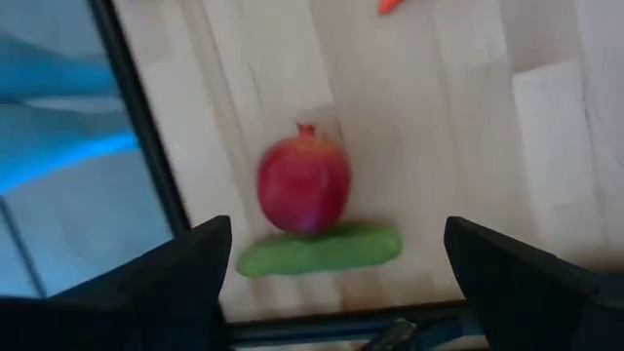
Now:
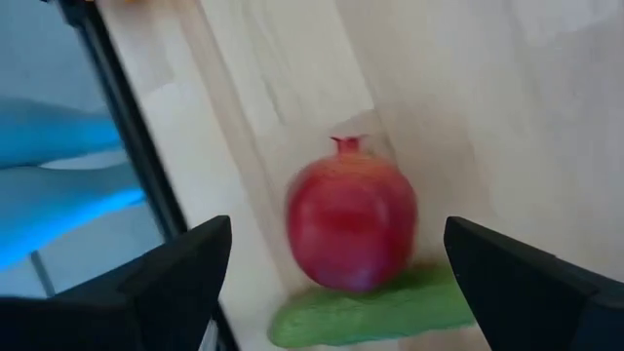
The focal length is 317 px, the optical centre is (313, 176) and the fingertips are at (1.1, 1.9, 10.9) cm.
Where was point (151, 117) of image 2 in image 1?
[149, 86]
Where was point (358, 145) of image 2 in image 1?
[314, 132]
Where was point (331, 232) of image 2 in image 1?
[291, 192]
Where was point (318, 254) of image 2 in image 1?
[279, 208]
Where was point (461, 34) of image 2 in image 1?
[401, 53]
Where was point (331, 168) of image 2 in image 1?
[293, 146]
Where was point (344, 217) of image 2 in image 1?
[300, 183]
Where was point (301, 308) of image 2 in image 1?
[262, 247]
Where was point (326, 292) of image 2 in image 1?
[282, 236]
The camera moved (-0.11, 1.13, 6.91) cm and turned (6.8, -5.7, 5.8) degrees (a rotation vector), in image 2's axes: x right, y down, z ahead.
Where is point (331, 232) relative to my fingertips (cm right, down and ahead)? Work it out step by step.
In image 1: (291, 192)
Lens distortion: small
With the camera's turn undone = (291, 192) rotated by (-6.8, 5.7, -5.8) degrees = (326, 231)
Disparity in x = 326 - 331 = -5 px, too small to triangulate
Depth ≈ 16.5 cm
Right of the camera = (x - centre x) * depth / focal length = (331 - 313) * 16.5 / 317 = 0.9 cm
Down from the camera = (y - centre y) * depth / focal length = (232 - 176) * 16.5 / 317 = 2.9 cm
From the fingertips = (right, down, depth) - fingertips = (0.9, 2.9, 16.5) - (1.1, 1.9, 10.9) = (-0.2, 1.0, 5.6) cm
Would the fingertips close on that exact spot? no
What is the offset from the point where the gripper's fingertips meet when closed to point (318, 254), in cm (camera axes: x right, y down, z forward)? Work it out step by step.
In image 1: (279, 208)
Lens distortion: small
With the camera's turn undone = (279, 208) rotated by (-6.8, 5.7, -5.8) degrees = (316, 248)
Disparity in y = 248 - 254 = -6 px, too small to triangulate
Depth ≈ 17.1 cm
Right of the camera = (x - centre x) * depth / focal length = (318 - 313) * 17.1 / 317 = 0.3 cm
Down from the camera = (y - centre y) * depth / focal length = (254 - 176) * 17.1 / 317 = 4.2 cm
From the fingertips = (right, down, depth) - fingertips = (0.3, 4.2, 17.1) - (1.1, 1.9, 10.9) = (-0.8, 2.3, 6.2) cm
Would the fingertips close on that exact spot? no
